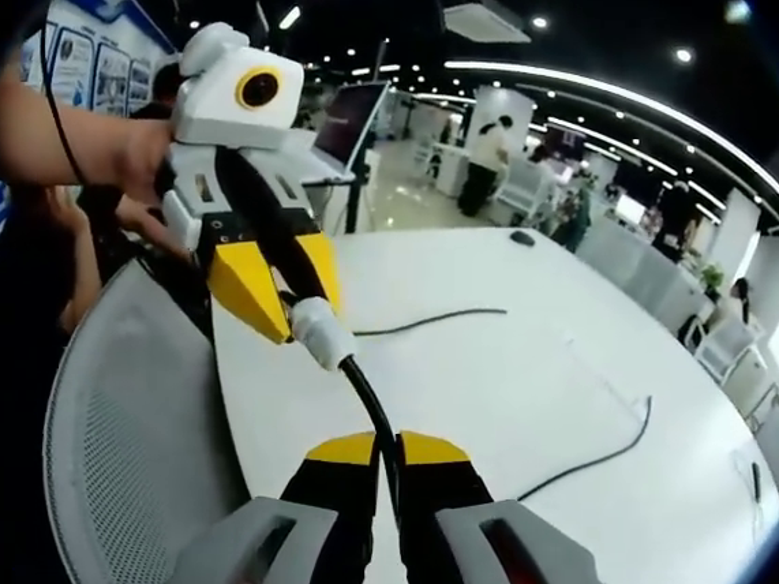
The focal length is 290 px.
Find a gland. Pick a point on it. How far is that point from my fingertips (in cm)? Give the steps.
Where the fingertips would meet: at (384, 424), depth ≈ 12.5 cm
Gland: at (317, 332), depth ≈ 12.1 cm
Ahead = object depth − fingertip depth = 12.1 − 12.5 = -0.4 cm
Right of the fingertips ≈ -2.9 cm
Down from the fingertips ≈ -4.5 cm
Straight-line distance = √(ahead² + right² + down²) = √((-0.4)² + (-2.9)² + (-4.5)²) = 5.4 cm
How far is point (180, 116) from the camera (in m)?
0.12
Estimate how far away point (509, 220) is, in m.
3.05
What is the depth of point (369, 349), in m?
0.41
